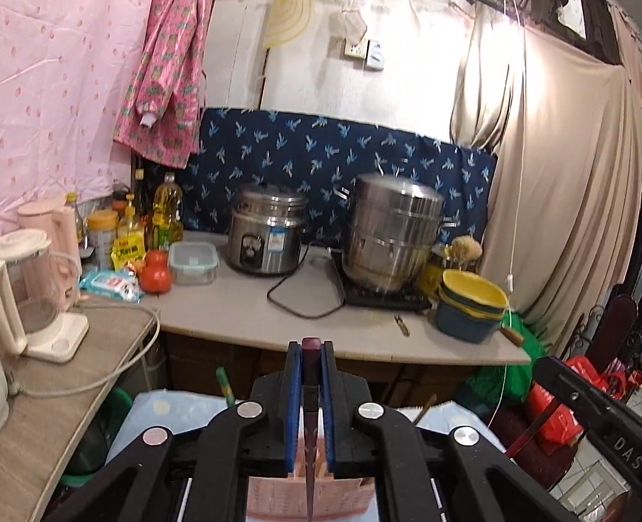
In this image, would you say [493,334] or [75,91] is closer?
[75,91]

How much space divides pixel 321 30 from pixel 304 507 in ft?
4.67

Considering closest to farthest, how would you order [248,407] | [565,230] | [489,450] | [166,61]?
[489,450]
[248,407]
[166,61]
[565,230]

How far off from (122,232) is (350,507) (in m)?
0.85

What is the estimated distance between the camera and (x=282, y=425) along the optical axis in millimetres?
73

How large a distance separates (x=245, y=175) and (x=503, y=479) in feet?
3.84

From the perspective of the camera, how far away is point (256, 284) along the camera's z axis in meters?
0.91

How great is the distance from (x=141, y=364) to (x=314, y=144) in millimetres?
906

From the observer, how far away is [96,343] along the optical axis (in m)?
0.48

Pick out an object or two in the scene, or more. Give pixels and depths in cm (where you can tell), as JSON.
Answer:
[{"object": "pink slotted plastic holder", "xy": [345, 501], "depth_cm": 31.4}, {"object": "dark maroon patterned chopstick", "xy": [310, 446]}, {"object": "blue cloud-print cloth", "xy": [170, 421], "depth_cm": 42.3}]

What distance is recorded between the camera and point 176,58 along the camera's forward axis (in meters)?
0.77

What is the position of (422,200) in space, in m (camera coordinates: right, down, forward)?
(0.267, -0.162, 0.776)

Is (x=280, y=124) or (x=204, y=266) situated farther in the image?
(x=280, y=124)

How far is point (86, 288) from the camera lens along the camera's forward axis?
630 millimetres

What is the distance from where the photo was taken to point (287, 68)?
1.05m

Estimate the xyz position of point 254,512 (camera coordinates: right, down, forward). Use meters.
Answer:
(-0.088, 0.341, 0.310)

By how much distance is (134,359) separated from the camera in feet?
1.54

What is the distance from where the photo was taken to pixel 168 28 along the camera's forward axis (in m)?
0.72
